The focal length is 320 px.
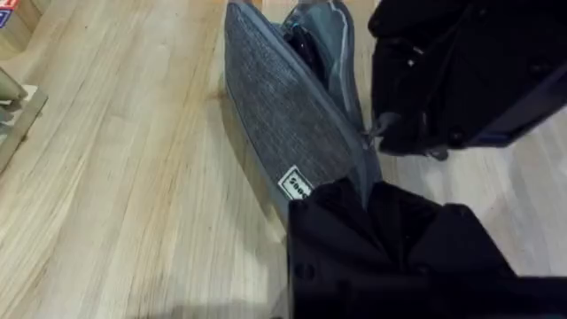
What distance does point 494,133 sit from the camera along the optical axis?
133 millimetres

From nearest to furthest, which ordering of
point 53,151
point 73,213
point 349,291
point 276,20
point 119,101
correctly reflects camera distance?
point 349,291, point 73,213, point 53,151, point 119,101, point 276,20

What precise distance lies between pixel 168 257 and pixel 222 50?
0.222 meters

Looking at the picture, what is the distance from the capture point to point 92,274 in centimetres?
23.7

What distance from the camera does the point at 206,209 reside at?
0.867 feet

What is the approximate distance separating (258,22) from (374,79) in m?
0.088

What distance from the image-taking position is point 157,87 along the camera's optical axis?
0.323m

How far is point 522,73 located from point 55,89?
37.1 cm

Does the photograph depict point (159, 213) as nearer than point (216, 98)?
Yes

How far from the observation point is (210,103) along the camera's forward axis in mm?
316

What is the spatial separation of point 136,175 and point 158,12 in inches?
8.35

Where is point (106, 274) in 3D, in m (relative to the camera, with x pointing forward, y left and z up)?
(0.237, 0.128, -0.082)

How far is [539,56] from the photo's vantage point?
105 millimetres

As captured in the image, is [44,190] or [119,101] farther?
[119,101]

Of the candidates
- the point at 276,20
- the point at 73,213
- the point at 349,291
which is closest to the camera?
the point at 349,291

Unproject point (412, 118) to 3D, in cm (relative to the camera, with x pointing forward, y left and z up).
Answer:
(15.9, -6.5, 2.2)

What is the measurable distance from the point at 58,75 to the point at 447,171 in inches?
15.28

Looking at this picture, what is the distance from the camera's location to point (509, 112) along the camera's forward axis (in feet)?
0.382

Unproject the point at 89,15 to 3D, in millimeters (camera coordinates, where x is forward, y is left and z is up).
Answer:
(370, 219, 169)

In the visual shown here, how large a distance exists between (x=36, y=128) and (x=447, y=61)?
335mm

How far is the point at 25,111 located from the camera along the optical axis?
289 mm

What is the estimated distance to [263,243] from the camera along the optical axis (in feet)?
0.829

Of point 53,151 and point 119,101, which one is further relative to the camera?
point 119,101
